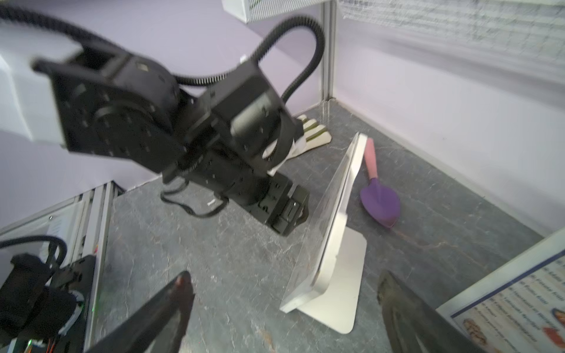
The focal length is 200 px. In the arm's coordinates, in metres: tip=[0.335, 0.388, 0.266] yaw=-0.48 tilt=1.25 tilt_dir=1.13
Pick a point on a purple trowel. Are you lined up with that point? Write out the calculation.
Purple trowel: pixel (379, 197)
Where the gripper would land if lowered straight down: (309, 350)
Offset right in the picture ~ 0.161 m
Offset up in the picture ~ 0.218 m
Picture right, in the arm's axes = (cos(yaw), sin(yaw)) = (cos(-0.48), sin(-0.48)) = (0.887, -0.462)
Picture up, in the arm's axes = (-sin(yaw), cos(yaw)) = (0.462, 0.887)
Move = offset right * picture right + offset up * picture up = 0.161 * (0.887, -0.462) + 0.218 * (0.462, 0.887) = (0.244, 0.119) m
Target = tip + move = (0.335, 0.388) + (0.244, 0.119) = (0.579, 0.507) m
Length of the move = sqrt(0.244**2 + 0.119**2) = 0.271 m
Lined up (within 0.02 m)? 0.271 >= 0.02, so no
